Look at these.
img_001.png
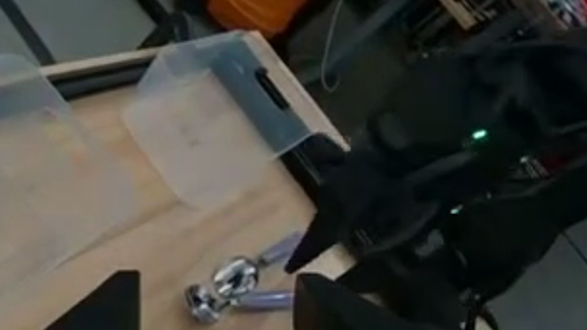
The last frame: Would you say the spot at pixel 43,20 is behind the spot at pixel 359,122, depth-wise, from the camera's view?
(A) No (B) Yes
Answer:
(A)
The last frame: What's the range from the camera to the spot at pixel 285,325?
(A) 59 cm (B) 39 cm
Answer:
(A)
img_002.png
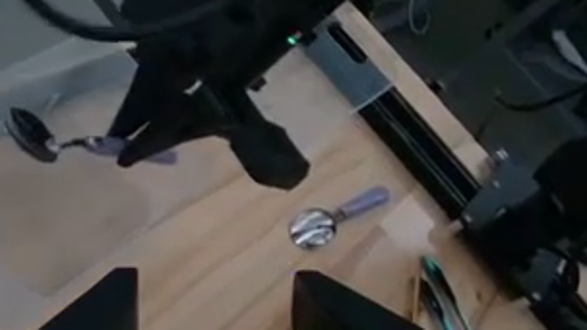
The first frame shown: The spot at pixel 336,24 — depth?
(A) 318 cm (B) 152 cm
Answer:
(A)
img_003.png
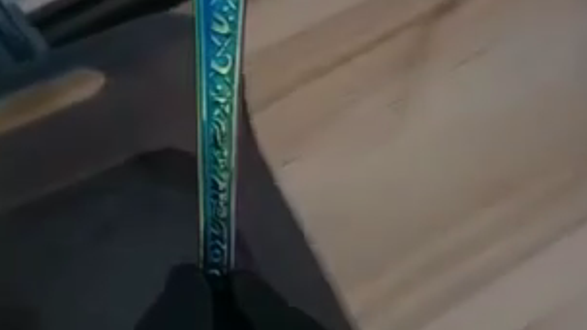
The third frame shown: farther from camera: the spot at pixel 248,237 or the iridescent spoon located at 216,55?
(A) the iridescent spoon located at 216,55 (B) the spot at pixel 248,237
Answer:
(B)
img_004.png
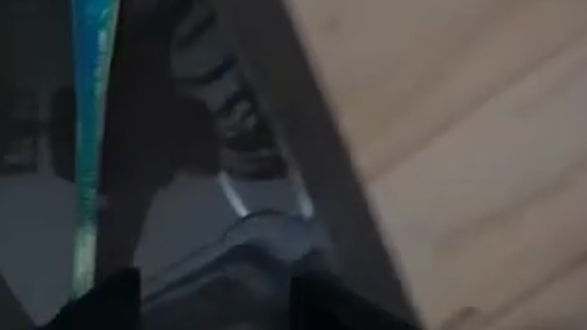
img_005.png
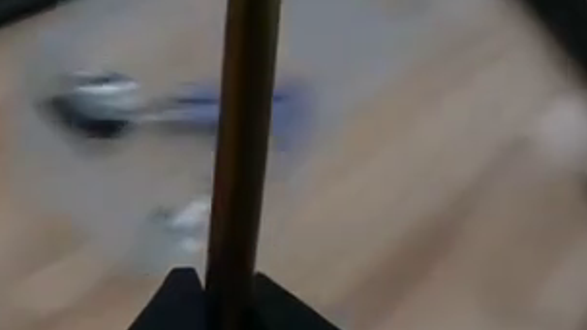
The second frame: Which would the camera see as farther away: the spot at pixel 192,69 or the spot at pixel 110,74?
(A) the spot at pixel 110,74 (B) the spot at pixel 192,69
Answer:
(A)
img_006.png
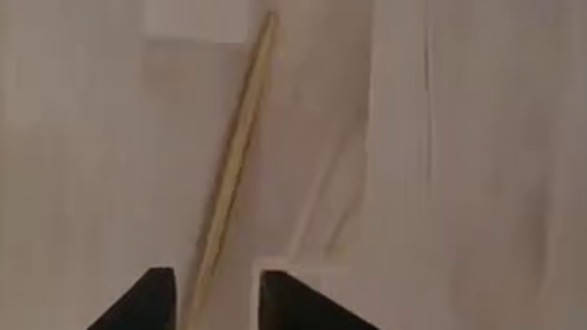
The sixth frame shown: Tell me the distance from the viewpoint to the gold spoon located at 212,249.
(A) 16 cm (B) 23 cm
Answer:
(B)
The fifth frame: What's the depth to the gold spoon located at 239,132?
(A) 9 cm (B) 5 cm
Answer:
(A)
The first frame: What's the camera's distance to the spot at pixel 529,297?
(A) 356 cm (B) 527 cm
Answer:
(A)
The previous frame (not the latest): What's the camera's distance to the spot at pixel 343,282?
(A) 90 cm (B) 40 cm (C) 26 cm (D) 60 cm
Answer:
(B)
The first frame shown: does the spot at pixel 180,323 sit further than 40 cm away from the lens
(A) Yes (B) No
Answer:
(A)
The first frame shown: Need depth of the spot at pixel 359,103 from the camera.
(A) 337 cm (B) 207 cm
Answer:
(A)
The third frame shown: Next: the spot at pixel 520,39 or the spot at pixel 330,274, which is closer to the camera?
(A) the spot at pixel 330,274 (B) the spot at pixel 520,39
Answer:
(A)
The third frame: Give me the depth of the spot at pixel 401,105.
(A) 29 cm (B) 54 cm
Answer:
(A)
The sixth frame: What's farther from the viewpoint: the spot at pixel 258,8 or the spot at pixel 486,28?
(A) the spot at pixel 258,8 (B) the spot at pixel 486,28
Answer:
(B)
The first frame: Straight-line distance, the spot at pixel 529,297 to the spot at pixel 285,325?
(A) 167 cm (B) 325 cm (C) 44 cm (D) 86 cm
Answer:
(B)
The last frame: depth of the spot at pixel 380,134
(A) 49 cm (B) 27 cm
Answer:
(B)
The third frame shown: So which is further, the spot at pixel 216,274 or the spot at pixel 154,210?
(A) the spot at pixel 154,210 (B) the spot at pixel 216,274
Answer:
(A)
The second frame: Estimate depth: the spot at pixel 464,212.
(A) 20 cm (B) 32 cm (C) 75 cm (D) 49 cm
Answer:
(C)
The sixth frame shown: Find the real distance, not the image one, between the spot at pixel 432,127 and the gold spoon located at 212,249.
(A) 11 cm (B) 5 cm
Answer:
(A)
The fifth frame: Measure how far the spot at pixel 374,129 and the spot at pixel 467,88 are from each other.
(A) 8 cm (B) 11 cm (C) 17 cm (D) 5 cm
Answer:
(B)
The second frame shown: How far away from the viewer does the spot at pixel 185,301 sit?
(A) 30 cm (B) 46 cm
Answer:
(B)
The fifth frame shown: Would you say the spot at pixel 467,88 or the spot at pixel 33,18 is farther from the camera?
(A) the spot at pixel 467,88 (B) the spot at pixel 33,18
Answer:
(A)
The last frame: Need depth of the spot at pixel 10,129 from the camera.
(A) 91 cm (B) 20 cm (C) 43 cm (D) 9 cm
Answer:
(B)
